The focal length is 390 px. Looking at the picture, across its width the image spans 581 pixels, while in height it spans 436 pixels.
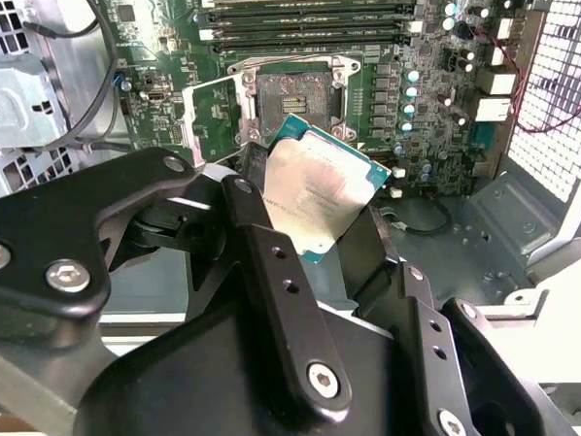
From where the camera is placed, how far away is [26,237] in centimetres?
6.3

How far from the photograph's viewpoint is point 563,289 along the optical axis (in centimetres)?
22.6

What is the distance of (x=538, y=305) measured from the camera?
0.232 metres

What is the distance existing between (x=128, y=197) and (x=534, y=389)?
0.104 metres

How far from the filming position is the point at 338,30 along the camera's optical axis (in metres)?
0.284

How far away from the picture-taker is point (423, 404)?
0.069m

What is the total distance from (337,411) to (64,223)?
58 millimetres

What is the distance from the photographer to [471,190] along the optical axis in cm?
35.4

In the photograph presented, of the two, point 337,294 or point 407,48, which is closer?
point 337,294

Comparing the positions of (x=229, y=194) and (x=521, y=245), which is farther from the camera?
(x=521, y=245)

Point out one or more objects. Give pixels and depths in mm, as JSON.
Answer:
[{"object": "small flat square silvery-topped cpu", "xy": [322, 196], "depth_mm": 146}]

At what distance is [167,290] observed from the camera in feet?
0.845

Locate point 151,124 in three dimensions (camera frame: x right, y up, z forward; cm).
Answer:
(-11.8, 7.9, 32.3)

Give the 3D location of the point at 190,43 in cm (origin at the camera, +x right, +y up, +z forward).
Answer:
(-7.5, 13.2, 28.9)

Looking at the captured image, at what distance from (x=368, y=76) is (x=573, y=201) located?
0.544ft

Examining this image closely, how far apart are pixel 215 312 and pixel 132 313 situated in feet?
0.611

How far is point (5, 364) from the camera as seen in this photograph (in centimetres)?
5.6

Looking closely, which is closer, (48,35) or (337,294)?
(337,294)
